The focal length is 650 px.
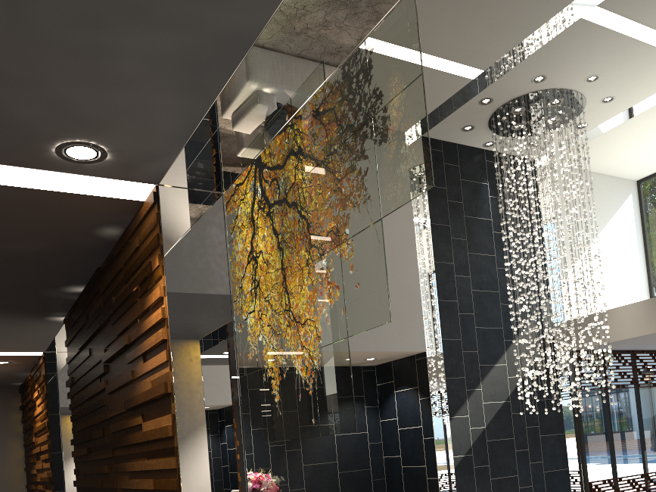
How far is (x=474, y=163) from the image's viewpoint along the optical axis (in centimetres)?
1048

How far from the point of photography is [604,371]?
10.7m

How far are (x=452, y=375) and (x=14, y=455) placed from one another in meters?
6.14

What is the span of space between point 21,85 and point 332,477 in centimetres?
788

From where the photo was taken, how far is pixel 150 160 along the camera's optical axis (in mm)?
2835

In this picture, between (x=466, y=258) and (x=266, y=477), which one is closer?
(x=266, y=477)

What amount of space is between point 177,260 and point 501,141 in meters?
7.29

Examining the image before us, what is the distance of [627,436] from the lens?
417 inches

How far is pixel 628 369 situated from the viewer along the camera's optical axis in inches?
429

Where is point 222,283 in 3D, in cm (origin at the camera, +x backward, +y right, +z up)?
(-306, -49, -17)

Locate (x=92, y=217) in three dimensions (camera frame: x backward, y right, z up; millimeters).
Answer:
(-3353, -1150, 127)

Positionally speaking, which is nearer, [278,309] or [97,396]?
[97,396]

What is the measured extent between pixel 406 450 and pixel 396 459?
291 millimetres

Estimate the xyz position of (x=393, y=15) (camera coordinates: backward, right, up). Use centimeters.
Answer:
(-376, 34, 114)

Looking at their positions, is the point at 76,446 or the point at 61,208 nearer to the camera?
the point at 61,208

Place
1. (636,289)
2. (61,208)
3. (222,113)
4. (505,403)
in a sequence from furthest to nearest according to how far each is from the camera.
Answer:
(636,289) > (505,403) > (61,208) > (222,113)

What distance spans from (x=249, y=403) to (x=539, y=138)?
5.48 m

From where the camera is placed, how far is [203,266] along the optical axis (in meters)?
3.04

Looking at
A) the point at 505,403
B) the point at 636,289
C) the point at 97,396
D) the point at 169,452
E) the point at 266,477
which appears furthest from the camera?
the point at 636,289

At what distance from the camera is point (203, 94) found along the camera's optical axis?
2.41 metres

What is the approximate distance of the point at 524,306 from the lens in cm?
864

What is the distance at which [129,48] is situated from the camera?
214 cm

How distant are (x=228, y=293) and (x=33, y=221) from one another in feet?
3.48
